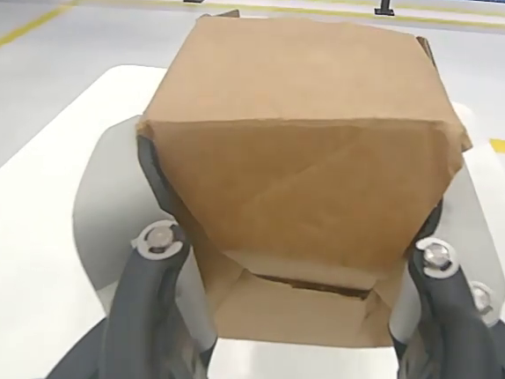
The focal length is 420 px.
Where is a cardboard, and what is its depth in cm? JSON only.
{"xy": [308, 145], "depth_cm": 9.1}
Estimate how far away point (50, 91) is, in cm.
186.4
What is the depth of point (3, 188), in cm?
43.5
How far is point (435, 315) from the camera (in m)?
0.080
